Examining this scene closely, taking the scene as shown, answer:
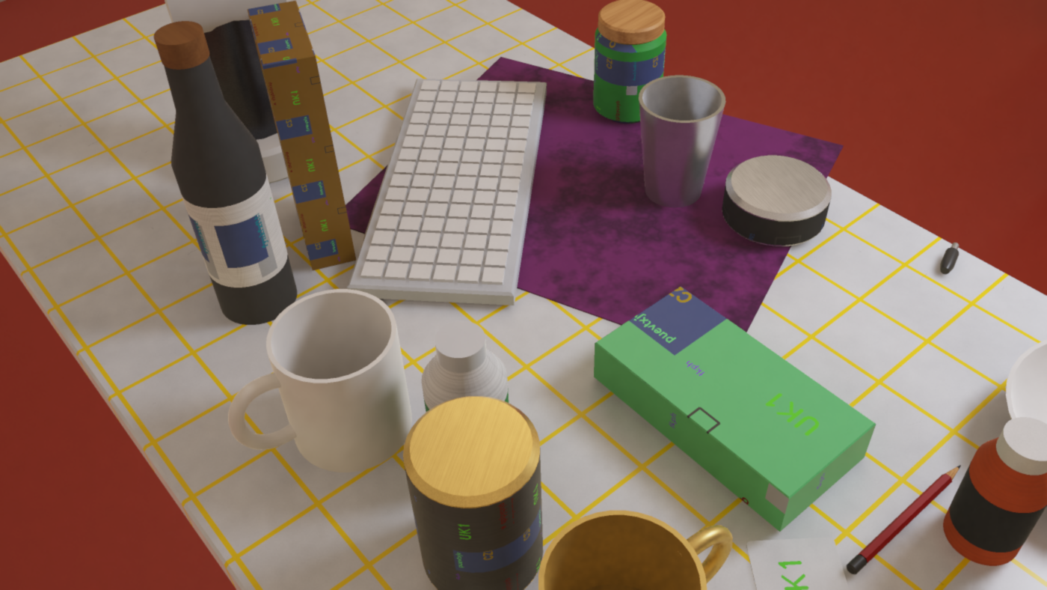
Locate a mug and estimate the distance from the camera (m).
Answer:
[631, 555], 0.553 m

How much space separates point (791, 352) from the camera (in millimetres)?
711

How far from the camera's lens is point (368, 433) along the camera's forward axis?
2.051 feet

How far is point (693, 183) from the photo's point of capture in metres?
0.814

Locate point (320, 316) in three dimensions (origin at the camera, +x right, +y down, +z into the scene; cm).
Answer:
(-13.6, 1.4, 65.0)

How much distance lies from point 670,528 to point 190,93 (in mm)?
399

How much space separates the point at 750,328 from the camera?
2.393ft

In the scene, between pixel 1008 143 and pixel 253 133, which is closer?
pixel 253 133

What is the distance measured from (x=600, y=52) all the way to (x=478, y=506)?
51.3 cm

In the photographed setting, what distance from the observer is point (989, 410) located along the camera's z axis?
0.667m

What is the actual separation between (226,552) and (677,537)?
0.283 m

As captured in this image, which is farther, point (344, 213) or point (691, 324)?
point (344, 213)

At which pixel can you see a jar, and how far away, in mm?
(627, 57), 868 mm

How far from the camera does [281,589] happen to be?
586 millimetres

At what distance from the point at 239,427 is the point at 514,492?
7.95 inches

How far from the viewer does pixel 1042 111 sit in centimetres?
244.1

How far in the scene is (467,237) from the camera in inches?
30.92

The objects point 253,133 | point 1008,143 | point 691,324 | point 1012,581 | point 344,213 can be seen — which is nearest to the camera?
point 1012,581

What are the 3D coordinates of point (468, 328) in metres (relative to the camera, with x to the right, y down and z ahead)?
(-0.033, 0.020, 0.581)
